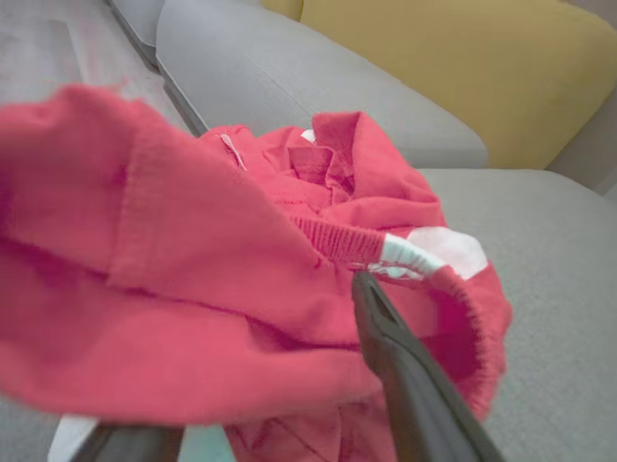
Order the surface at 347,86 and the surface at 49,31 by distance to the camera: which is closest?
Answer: surface at 347,86
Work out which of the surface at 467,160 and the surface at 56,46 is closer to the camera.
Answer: surface at 467,160
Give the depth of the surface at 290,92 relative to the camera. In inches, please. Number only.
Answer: 25.4
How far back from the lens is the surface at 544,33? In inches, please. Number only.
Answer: 27.7
